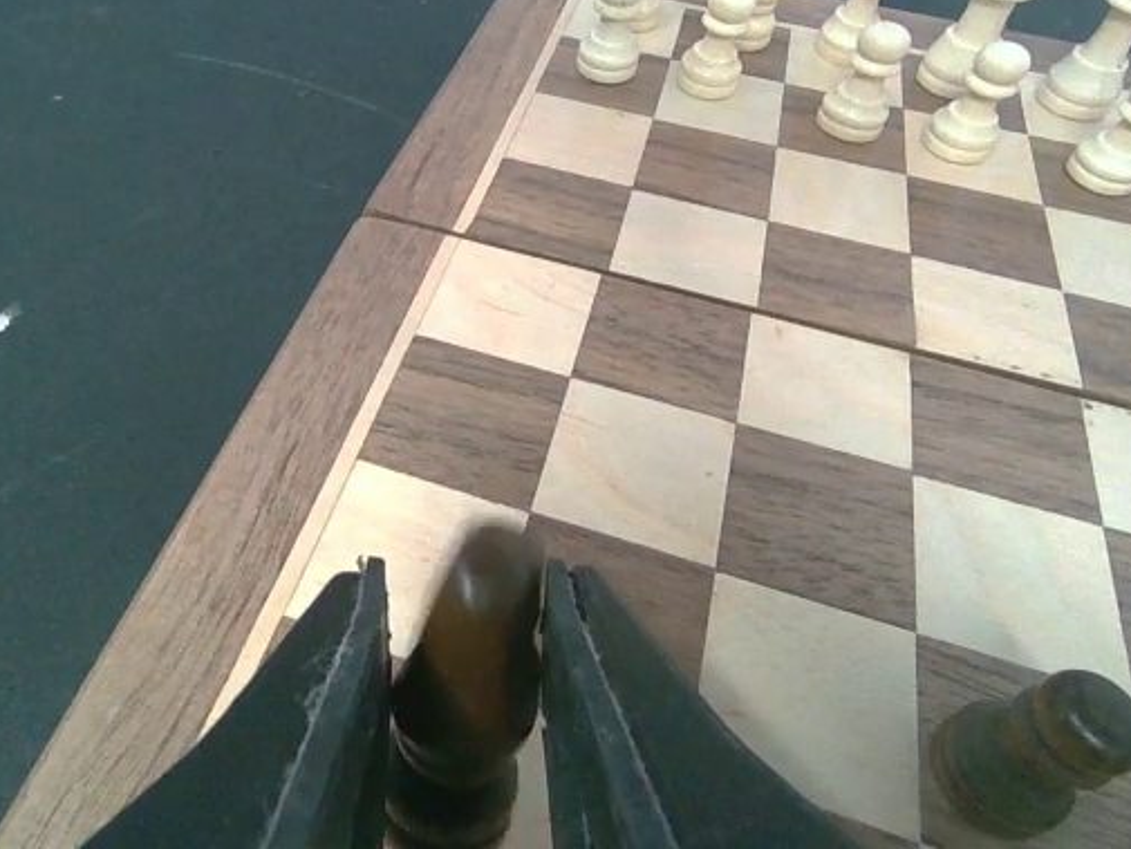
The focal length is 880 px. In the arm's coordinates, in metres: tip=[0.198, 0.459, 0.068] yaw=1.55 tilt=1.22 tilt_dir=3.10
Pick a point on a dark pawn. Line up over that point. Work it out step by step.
Dark pawn: pixel (1013, 760)
Where the gripper would land: (464, 619)
Error right in the picture ≈ 0.069 m
Error up in the picture ≈ -0.007 m
Picture right, in the arm's axes = (cos(yaw), sin(yaw)) = (cos(1.55), sin(1.55)) = (0.021, 1.000)
Picture up, in the arm's axes = (-sin(yaw), cos(yaw)) = (-1.000, 0.021)
Move = error right * picture right + error up * picture up = 0.069 * (0.021, 1.000) + (-0.007) * (-1.000, 0.021) = (0.008, 0.069) m
New position = tip + move = (0.198, 0.459) + (0.008, 0.069) = (0.206, 0.528) m
Distance to move = sqrt(0.008^2 + 0.069^2) = 0.069 m
Lined up before moving (within 0.02 m)? 0.069 >= 0.02, so no
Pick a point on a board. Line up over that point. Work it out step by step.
Board: pixel (809, 384)
Where the gripper would land: (464, 619)
Error right in the picture ≈ 0.068 m
Error up in the picture ≈ 0.063 m
Picture right, in the arm's axes = (cos(yaw), sin(yaw)) = (cos(1.55), sin(1.55)) = (0.021, 1.000)
Picture up, in the arm's axes = (-sin(yaw), cos(yaw)) = (-1.000, 0.021)
Move = error right * picture right + error up * picture up = 0.068 * (0.021, 1.000) + 0.063 * (-1.000, 0.021) = (-0.062, 0.069) m
New position = tip + move = (0.198, 0.459) + (-0.062, 0.069) = (0.136, 0.528) m
Distance to move = sqrt((-0.062)^2 + 0.069^2) = 0.093 m
Lined up before moving (within 0.02 m)? 0.093 >= 0.02, so no
